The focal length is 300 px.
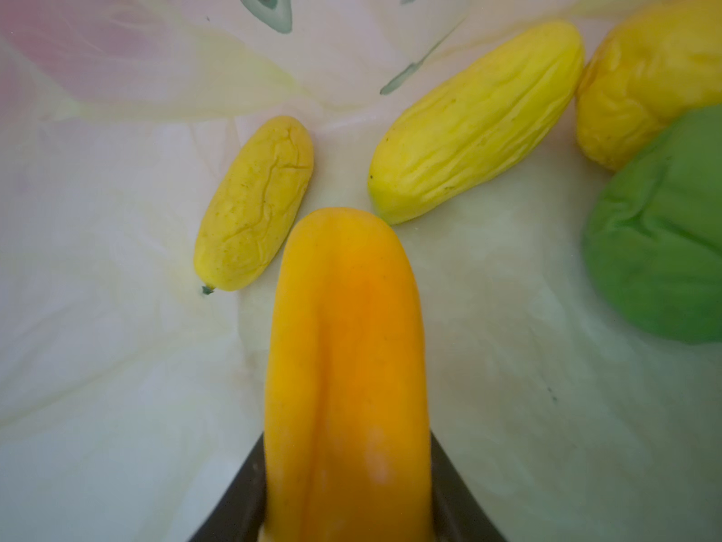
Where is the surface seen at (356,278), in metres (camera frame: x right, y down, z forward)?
(-0.001, 0.002, 0.078)

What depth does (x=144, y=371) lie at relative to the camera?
0.650ft

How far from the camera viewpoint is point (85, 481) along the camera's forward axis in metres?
0.182

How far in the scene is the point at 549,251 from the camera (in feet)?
0.523

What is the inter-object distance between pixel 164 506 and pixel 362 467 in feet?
0.565

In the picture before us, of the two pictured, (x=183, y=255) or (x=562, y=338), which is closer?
(x=562, y=338)

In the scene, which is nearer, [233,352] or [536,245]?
[536,245]

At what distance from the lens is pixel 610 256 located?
11.8cm

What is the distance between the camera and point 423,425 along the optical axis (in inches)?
2.75

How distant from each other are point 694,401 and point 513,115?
13.3 cm

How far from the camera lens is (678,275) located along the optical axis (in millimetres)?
100

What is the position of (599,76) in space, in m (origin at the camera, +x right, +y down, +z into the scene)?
(0.105, -0.081, 0.137)

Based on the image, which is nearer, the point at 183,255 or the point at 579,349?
the point at 579,349

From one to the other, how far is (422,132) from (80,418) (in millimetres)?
273

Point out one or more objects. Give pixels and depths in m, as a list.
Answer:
- small yellow fruit (253, 206): 0.160 m
- green fruit (680, 225): 0.098 m
- long yellow-orange fruit (342, 352): 0.071 m
- pale yellow fruit (473, 122): 0.143 m

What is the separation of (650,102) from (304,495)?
6.72 inches

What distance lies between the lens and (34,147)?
1.116 feet

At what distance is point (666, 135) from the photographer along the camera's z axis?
0.111m
